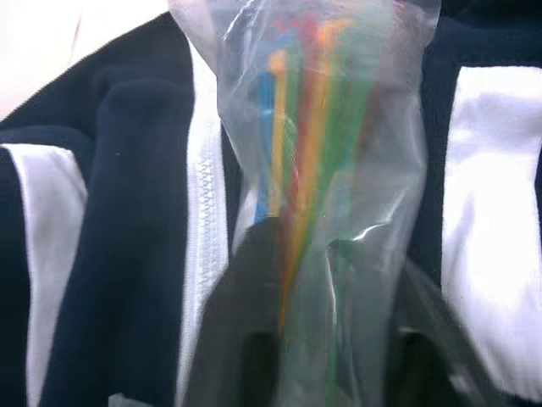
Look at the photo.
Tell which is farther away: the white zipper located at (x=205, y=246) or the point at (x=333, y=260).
The white zipper located at (x=205, y=246).
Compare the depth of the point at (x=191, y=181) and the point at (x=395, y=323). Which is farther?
The point at (x=191, y=181).
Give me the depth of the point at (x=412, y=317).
0.060 m.
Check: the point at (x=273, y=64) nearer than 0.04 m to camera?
Nope.
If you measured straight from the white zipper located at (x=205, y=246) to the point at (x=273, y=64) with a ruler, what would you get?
0.055 m.
